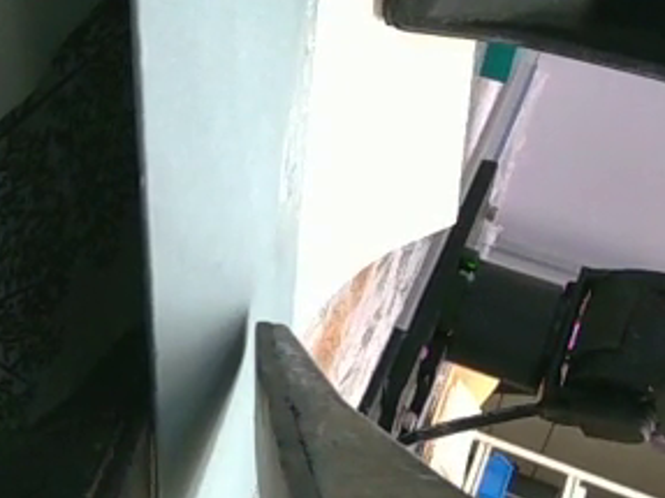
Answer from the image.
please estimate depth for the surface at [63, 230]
116 millimetres
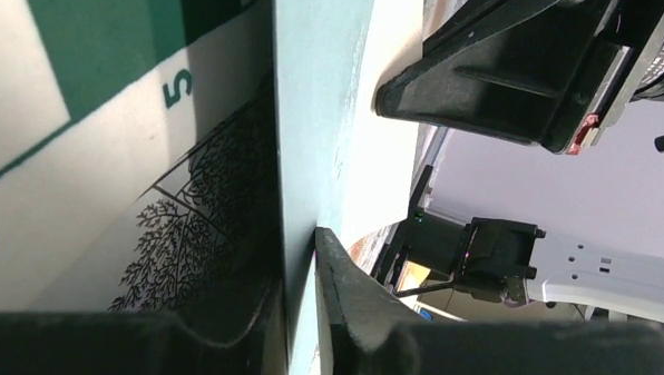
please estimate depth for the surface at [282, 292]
113 millimetres
